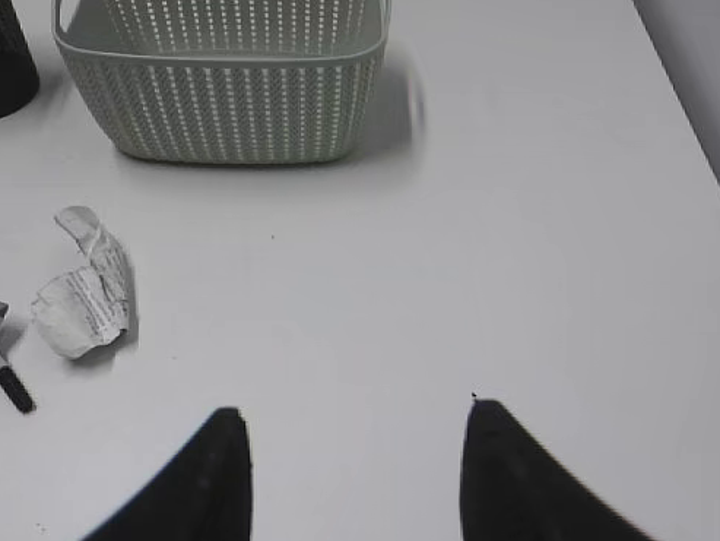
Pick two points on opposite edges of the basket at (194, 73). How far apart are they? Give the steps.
Actual size: about 18.3 cm
Opposite edges: (72, 75), (377, 75)
Size in pixels = 377 - 72 = 305 px
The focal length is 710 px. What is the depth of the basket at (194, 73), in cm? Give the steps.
Distance = focal length * actual size / size in pixels = 710 * 18.3 / 305 = 42.6 cm
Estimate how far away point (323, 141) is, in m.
0.468
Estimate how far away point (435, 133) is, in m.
0.514
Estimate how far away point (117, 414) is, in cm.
36.8
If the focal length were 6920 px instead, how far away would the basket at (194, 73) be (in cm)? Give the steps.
Distance = focal length * actual size / size in pixels = 6920 * 18.3 / 305 = 415.2 cm
